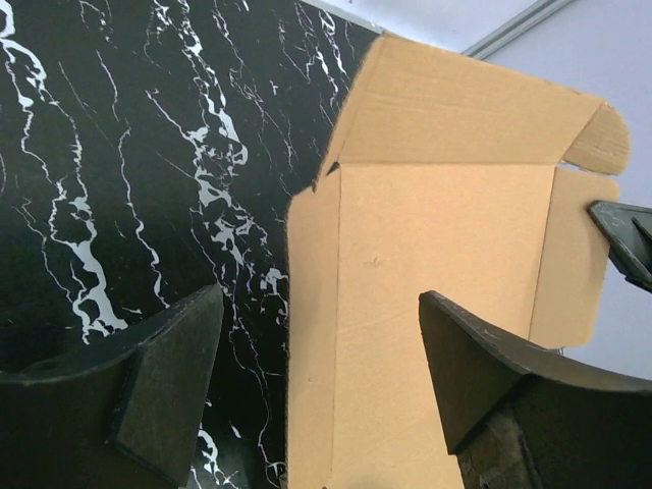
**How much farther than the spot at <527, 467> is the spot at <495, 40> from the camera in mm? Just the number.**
686

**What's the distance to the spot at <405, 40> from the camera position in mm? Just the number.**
153

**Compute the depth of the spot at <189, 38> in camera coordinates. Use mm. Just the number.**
338

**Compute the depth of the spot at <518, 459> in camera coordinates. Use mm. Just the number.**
77

